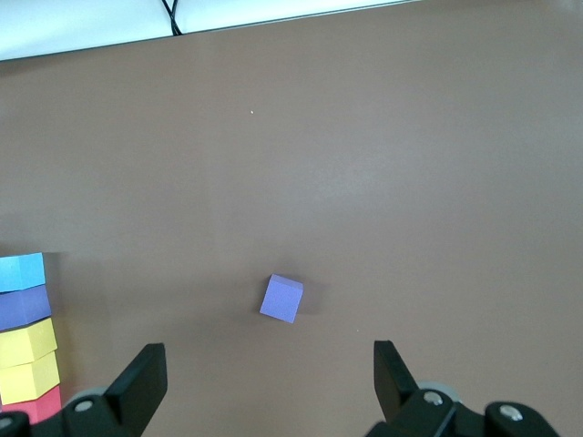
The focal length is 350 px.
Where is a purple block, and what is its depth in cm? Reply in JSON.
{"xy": [282, 299], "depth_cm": 59.9}
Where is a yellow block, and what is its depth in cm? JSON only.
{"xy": [23, 345], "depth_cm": 60.3}
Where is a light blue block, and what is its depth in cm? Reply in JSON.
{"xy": [23, 270], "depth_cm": 61.4}
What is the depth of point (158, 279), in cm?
65.9
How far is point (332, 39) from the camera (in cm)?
64.7
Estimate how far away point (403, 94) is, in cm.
64.6
